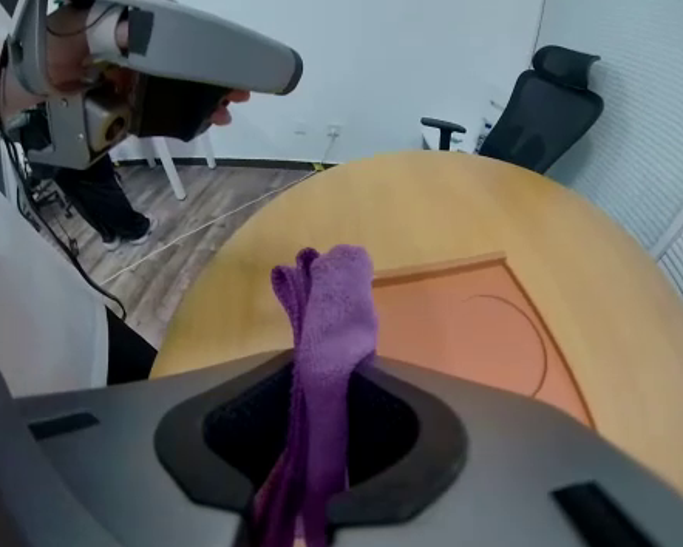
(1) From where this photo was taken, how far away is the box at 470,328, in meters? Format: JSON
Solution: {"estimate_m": 0.161}
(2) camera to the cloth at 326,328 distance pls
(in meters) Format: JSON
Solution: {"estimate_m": 0.090}
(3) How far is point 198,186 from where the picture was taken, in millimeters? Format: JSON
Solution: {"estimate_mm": 1646}
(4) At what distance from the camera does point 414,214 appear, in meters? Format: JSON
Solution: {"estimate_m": 0.351}
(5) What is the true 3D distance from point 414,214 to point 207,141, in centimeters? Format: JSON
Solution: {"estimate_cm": 214.0}
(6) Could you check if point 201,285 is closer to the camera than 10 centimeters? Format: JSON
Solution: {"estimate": false}
